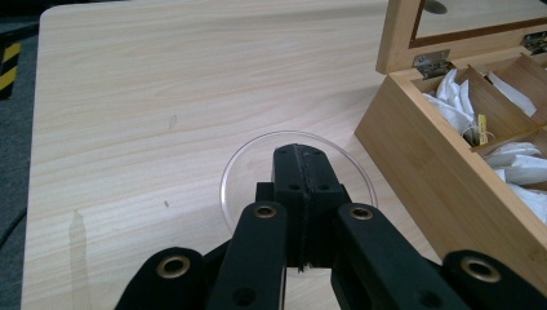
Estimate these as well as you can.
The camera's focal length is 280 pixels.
> Camera distance of the spot at pixel (437, 212)?
1. 326 millimeters 2. 205 millimeters
2.
> Could you tell me how far apart the spot at pixel (223, 238) and the spot at pixel (36, 103) really are?
1. 418 millimeters 2. 214 millimeters
2.
> Which one is more distant from the lens: the spot at pixel (172, 200) or the spot at pixel (36, 103)?
1. the spot at pixel (36, 103) 2. the spot at pixel (172, 200)
1.
> depth from camera for the spot at pixel (196, 208)
1. 214 millimeters 2. 99 millimeters
1.
> Which is farther from the spot the photo was taken from, the spot at pixel (288, 23) or the spot at pixel (223, 238)?
1. the spot at pixel (223, 238) 2. the spot at pixel (288, 23)
2.
